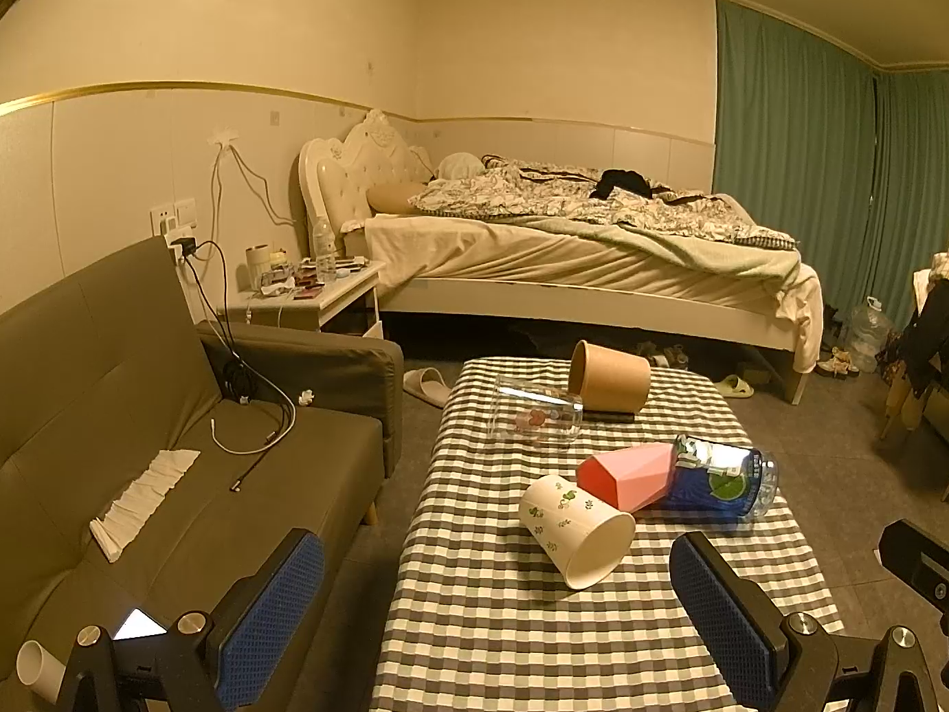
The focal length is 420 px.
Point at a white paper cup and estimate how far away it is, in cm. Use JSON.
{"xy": [585, 537], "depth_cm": 28.6}
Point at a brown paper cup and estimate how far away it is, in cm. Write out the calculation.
Position in the image: (608, 379)
Edge pixels: (600, 411), (617, 350)
Size in the image = sqrt((617 - 600)^2 + (411 - 350)^2) = 63 px
Physical size ≈ 7.7 cm
Distance = focal length * physical size / size in the image = 420 * 7.7 / 63 = 51.3 cm
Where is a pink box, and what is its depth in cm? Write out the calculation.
Position in the image: (631, 477)
Edge pixels: (621, 449), (635, 510)
Size in the image = sqrt((635 - 621)^2 + (510 - 449)^2) = 63 px
Physical size ≈ 5.6 cm
Distance = focal length * physical size / size in the image = 420 * 5.6 / 63 = 37.3 cm
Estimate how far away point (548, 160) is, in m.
2.479
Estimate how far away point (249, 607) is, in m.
0.071
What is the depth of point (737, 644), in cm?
6.9
